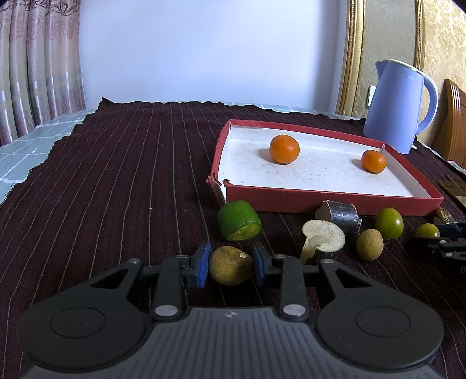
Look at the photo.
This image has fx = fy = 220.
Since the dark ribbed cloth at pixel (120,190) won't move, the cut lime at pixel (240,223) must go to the left in the image to meet it.
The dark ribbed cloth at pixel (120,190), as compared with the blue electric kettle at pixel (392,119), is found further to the left in the image.
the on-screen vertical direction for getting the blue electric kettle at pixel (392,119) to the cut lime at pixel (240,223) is down
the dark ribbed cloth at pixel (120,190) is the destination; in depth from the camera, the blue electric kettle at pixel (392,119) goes closer
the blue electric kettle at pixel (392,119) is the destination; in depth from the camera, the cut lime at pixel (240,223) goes farther
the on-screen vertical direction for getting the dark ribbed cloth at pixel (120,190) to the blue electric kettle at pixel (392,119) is up
